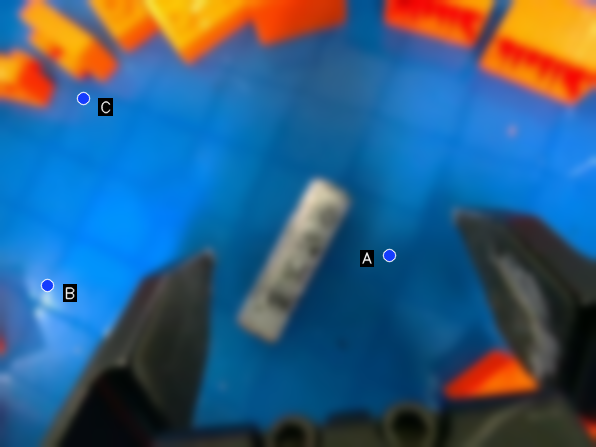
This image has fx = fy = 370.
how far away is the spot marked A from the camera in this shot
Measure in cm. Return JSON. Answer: {"result_cm": 12.0}
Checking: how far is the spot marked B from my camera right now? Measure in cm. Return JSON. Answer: {"result_cm": 13.7}
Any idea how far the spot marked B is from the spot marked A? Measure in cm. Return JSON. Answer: {"result_cm": 12.7}
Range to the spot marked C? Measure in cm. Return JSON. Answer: {"result_cm": 15.1}
